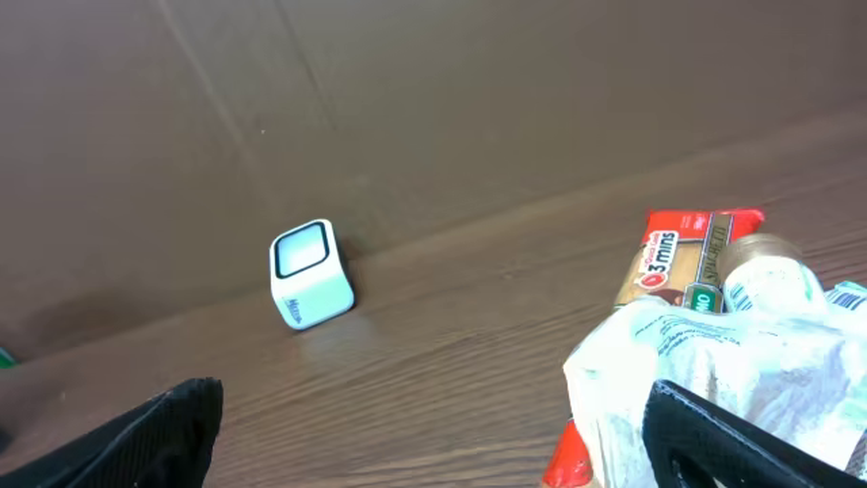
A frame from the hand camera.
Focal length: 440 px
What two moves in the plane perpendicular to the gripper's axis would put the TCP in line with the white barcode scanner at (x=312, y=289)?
left by 5.6 inches, down by 7.7 inches

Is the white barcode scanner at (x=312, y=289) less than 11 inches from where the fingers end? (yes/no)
no

